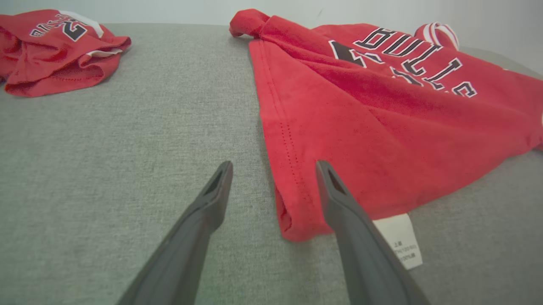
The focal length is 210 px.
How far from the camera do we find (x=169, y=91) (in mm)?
182

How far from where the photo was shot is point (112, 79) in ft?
0.620

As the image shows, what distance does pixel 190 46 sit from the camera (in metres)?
0.247

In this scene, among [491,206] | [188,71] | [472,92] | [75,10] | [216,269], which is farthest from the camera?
[75,10]

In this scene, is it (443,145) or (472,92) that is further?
(472,92)

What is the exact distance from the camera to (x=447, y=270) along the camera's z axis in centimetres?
11.5

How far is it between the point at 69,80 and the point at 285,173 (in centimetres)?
21.4

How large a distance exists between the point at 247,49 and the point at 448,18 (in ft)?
2.208

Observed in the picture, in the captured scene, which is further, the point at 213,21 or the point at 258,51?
the point at 213,21

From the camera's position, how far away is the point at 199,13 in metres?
0.475

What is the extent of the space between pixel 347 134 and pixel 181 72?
17.2cm

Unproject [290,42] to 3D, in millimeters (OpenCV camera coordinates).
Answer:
(21, -139, 233)

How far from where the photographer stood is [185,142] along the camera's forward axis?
0.487 ft

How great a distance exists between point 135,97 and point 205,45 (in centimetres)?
12.6

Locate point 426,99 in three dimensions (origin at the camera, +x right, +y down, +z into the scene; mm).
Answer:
(152, -63, 197)

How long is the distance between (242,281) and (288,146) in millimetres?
89

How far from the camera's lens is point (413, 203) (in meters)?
0.140

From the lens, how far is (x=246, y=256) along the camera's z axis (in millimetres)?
110

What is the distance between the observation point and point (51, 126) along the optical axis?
0.148 m

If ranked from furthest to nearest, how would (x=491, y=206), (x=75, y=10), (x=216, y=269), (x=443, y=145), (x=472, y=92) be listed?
(x=75, y=10) → (x=472, y=92) → (x=443, y=145) → (x=491, y=206) → (x=216, y=269)

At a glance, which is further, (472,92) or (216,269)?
(472,92)

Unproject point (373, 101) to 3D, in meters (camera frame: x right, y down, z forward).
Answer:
(0.099, -0.061, 0.199)

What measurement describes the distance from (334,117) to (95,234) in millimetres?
173
